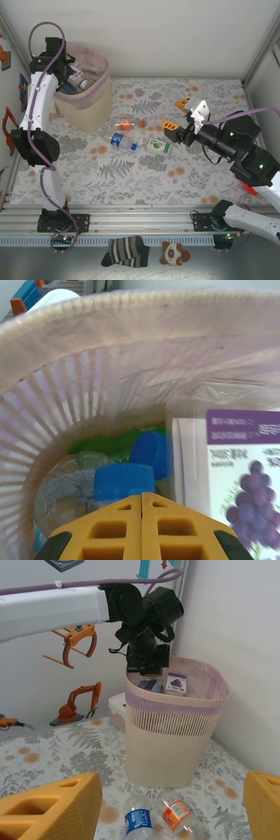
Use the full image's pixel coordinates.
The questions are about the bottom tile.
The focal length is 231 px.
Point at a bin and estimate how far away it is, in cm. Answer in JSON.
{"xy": [171, 735], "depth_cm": 52.0}
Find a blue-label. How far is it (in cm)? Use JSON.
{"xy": [139, 819], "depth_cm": 47.8}
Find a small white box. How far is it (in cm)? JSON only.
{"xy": [117, 709], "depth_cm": 78.5}
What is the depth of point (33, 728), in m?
0.790
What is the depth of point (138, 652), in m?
0.478
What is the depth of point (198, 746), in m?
0.562
